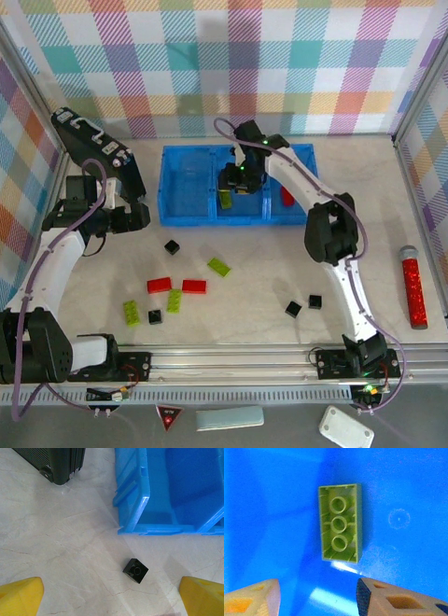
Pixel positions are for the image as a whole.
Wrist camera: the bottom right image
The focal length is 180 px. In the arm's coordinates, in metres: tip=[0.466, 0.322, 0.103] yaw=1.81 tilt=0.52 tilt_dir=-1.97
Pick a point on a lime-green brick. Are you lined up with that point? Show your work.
Lime-green brick: pixel (339, 522)
Going straight down, the gripper lands at: (348, 553)
Offset right in the image ≈ -0.008 m
Offset up in the image ≈ 0.025 m
Image right, in the arm's axes = (cos(yaw), sin(yaw)) = (cos(1.81), sin(1.81)) = (-0.237, 0.972)
Image up, in the arm's axes = (-sin(yaw), cos(yaw)) = (-0.972, -0.237)
Move = offset right × image right + offset up × image up = -0.008 × (-0.237, 0.972) + 0.025 × (-0.972, -0.237) = (-0.022, -0.014) m
Goal = tip + move = (0.466, 0.322) + (-0.022, -0.014) = (0.444, 0.308) m
Length of the move = √((-0.022)² + (-0.014)²) = 0.026 m
Lined up (within 0.02 m)? 0.026 ≥ 0.02, so no
